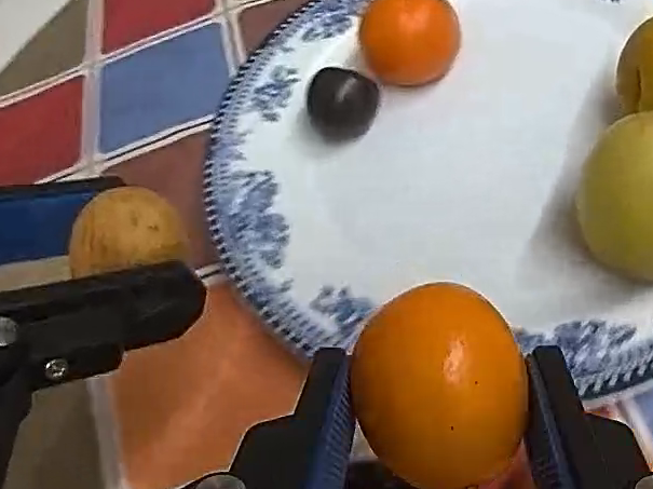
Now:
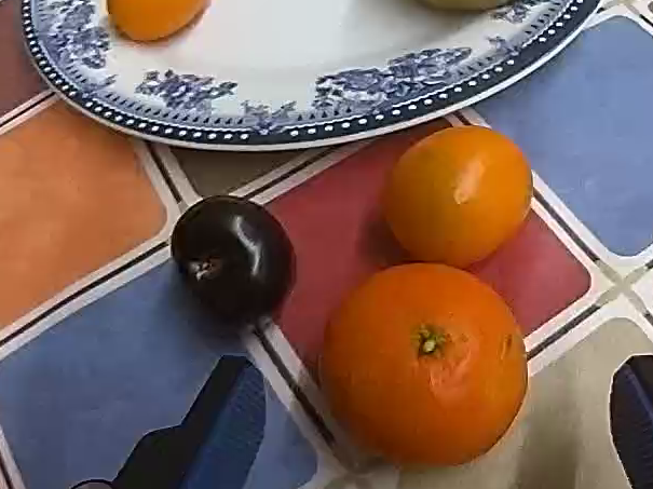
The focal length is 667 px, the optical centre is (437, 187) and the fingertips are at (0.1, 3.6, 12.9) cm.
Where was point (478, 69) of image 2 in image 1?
[637, 359]
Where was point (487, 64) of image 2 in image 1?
[647, 353]
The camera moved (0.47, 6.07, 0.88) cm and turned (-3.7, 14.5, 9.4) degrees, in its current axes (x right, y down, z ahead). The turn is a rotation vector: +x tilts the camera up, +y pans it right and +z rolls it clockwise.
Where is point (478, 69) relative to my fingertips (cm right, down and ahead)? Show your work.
Same point in image 1: (637, 359)
Lens distortion: large, but it mostly cancels out here
With the camera's turn undone = (637, 359) rotated by (3.7, -14.5, -9.4) degrees = (482, 288)
Shift in y = 288 − 69 = 219 px
Pixels from centre = 288 − 187 = 101 px
Depth = (focal length × move down − pixels from centre × move ahead) / shift = (667 × 6.07 − 101 × 0.88) / 219 = (4048.69 − 88.88) / 219 = 3959.81 / 219 = 18.1 cm
Right of the camera = (x − centre x) × depth / focal length = (478 − 437) × 18.1 / 667 = 1.1 cm
Down from the camera = (y − centre y) × depth / focal length = (69 − 187) × 18.1 / 667 = -3.2 cm
From the fingertips = (right, down, depth) − fingertips = (1.1, -3.2, 18.1) − (0.1, 3.6, 12.9) = (1.0, -6.8, 5.2) cm
Between the fingers? no
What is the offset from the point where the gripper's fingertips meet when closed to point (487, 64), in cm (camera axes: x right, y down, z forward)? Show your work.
Same point in image 1: (647, 353)
Lens distortion: large, but it mostly cancels out here
With the camera's turn undone = (647, 353) rotated by (3.7, -14.5, -9.4) degrees = (490, 280)
Shift in y = 280 − 64 = 216 px
Pixels from centre = 280 − 187 = 93 px
Depth = (focal length × move down − pixels from centre × move ahead) / shift = (667 × 6.07 − 93 × 0.88) / 216 = (4048.69 − 81.84) / 216 = 3966.85 / 216 = 18.4 cm
Right of the camera = (x − centre x) × depth / focal length = (487 − 437) × 18.4 / 667 = 1.4 cm
Down from the camera = (y − centre y) × depth / focal length = (64 − 187) × 18.4 / 667 = -3.4 cm
From the fingertips = (right, down, depth) − fingertips = (1.4, -3.4, 18.4) − (0.1, 3.6, 12.9) = (1.3, -7.0, 5.5) cm
Between the fingers? no
